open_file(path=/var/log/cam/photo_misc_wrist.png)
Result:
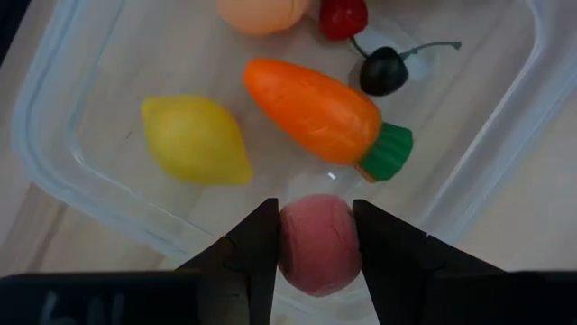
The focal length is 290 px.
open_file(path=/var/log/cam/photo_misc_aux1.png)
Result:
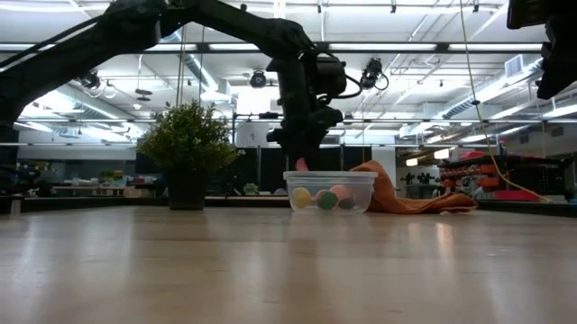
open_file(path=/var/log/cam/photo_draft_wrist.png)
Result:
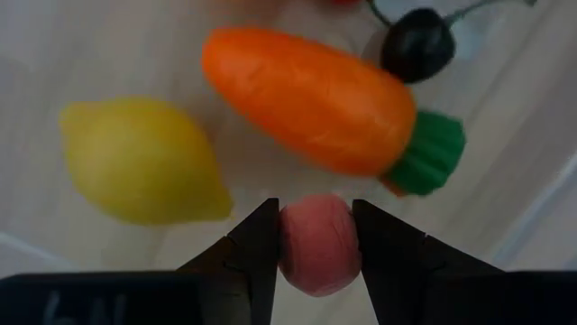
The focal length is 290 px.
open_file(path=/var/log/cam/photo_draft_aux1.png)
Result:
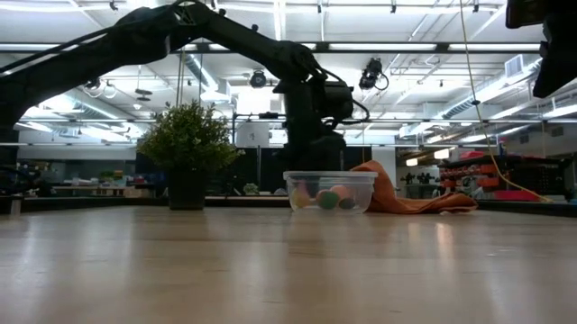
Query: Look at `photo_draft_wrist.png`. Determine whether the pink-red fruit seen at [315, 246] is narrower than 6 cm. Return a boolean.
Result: true
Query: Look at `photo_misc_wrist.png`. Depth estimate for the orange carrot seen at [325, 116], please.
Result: The camera is separated from the orange carrot seen at [325, 116] by 12.5 cm.
